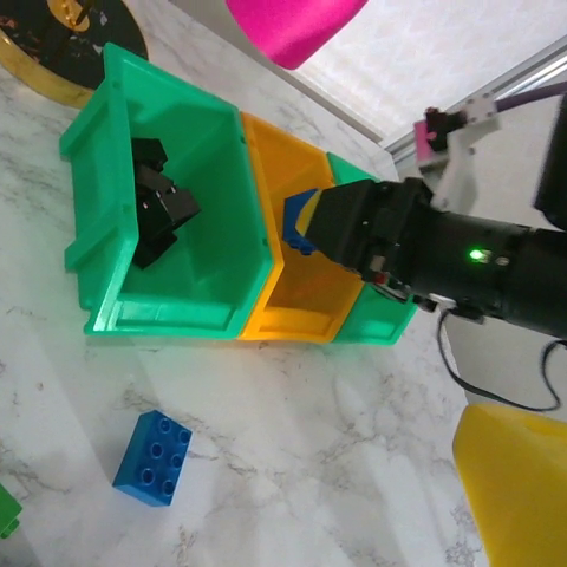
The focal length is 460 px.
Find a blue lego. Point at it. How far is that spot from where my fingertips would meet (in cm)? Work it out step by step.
Where the fingertips would meet: at (222, 425), depth ≈ 9.5 cm
Blue lego: at (152, 458), depth ≈ 27.2 cm
Ahead = object depth - fingertip depth = 27.2 - 9.5 = 17.7 cm
Right of the fingertips ≈ -3.9 cm
Down from the fingertips ≈ 7.5 cm
Distance = sqrt(ahead^2 + right^2 + down^2) = sqrt(17.7^2 + (-3.9)^2 + 7.5^2) = 19.6 cm
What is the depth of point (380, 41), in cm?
63.6
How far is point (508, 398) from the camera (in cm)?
66.1
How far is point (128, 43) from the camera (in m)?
0.405
